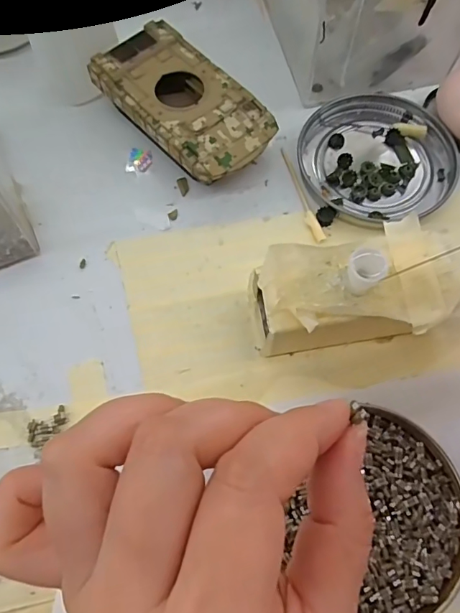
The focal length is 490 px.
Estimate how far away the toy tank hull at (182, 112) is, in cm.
25.5
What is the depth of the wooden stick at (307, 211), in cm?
24.8
